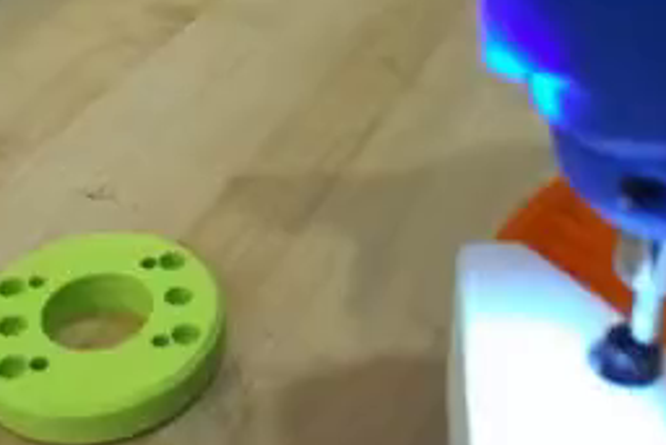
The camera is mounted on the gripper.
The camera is 280 millimeters above the work surface.
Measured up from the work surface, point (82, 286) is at 16 millimeters.
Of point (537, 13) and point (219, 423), point (537, 13) is higher.
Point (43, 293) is 20 millimeters above the work surface.
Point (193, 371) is 16 millimeters above the work surface.
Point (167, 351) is 20 millimeters above the work surface.
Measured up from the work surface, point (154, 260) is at 18 millimeters.
